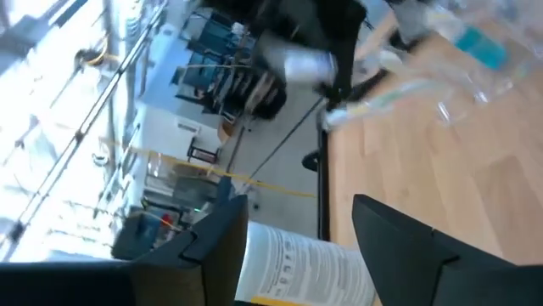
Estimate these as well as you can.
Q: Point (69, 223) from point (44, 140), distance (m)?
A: 1.230
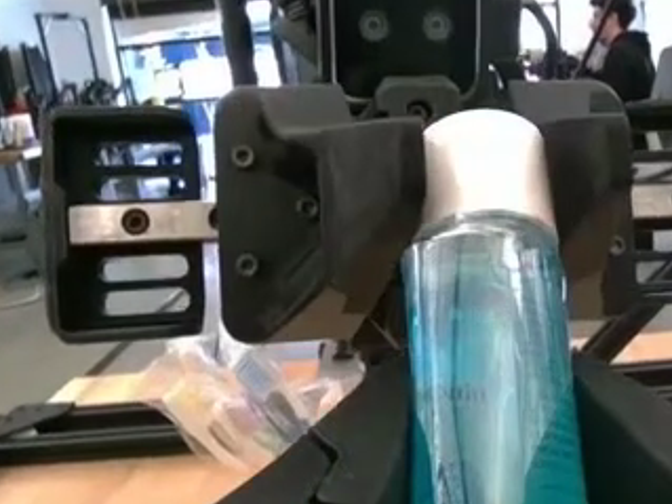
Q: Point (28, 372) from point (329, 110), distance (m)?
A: 3.390
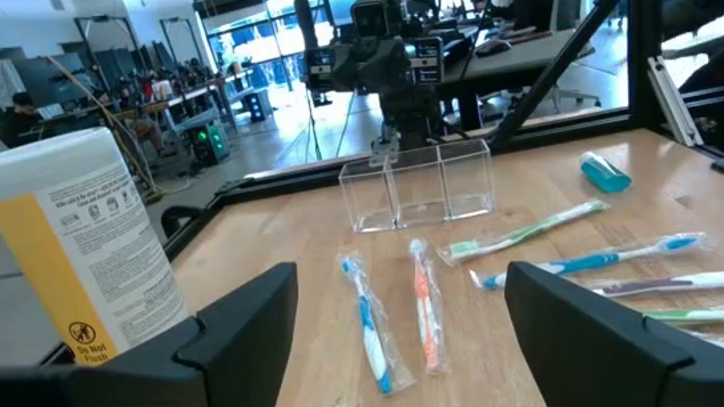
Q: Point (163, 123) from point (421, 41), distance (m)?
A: 4.915
